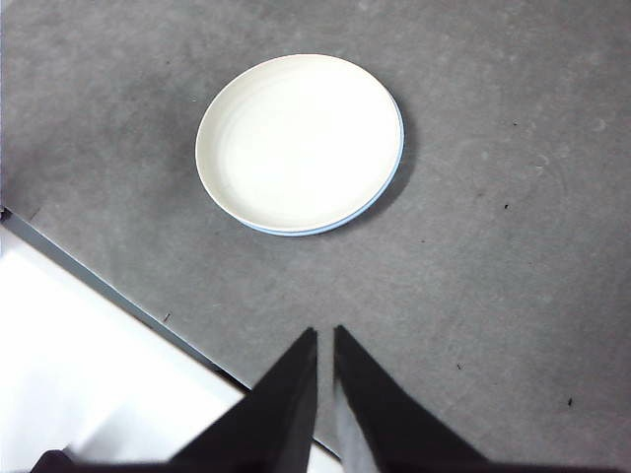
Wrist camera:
distance from camera to the surface at (89, 232) in cm? Leave out the unit.
47.9

Which of the surface at (133, 46) and the surface at (349, 153) is the camera farther from?
surface at (133, 46)

Is the surface at (379, 347) less than 20 cm from the camera?
no

